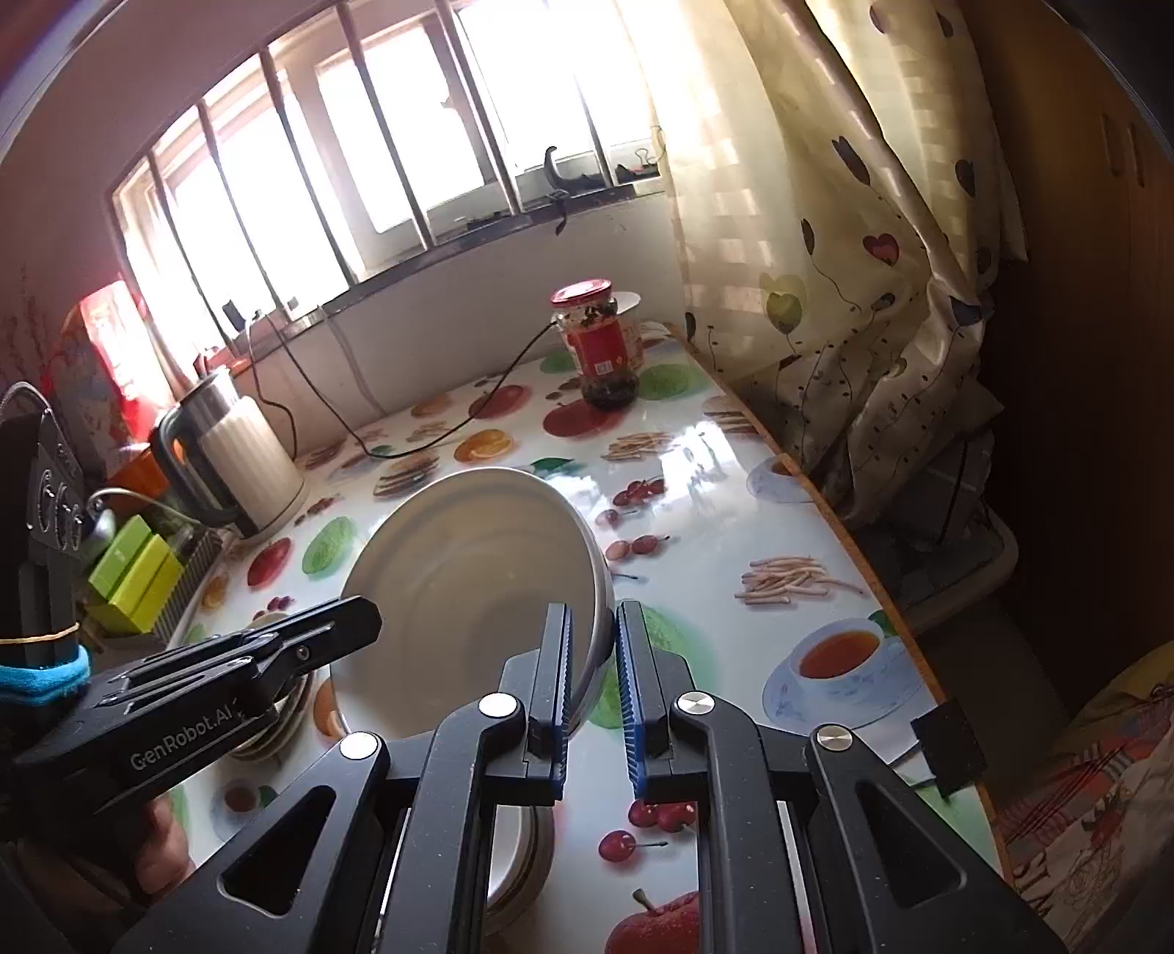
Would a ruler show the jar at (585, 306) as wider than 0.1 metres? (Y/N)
N

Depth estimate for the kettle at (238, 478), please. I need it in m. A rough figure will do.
0.48

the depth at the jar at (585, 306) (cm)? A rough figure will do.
42

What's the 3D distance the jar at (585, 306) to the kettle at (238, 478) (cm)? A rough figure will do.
50

